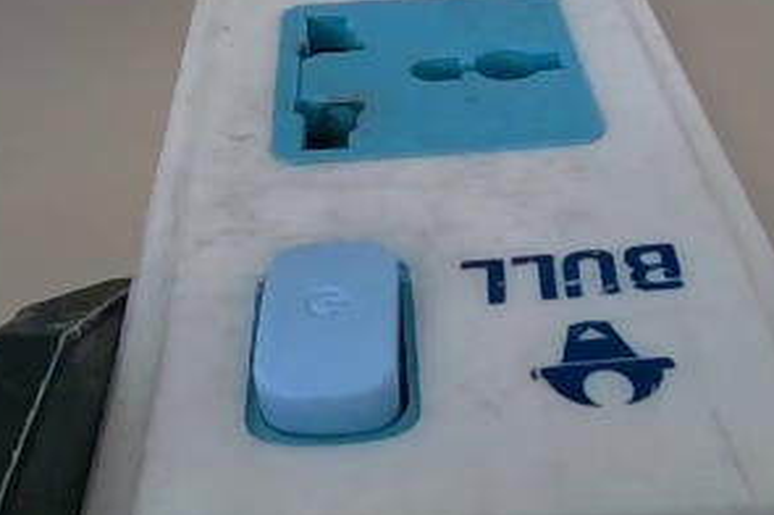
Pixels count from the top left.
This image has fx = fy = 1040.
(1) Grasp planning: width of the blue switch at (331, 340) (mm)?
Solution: 11 mm
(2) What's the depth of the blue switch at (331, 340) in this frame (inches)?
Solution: 3.0 in
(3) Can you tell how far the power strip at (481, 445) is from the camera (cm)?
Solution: 7.2 cm
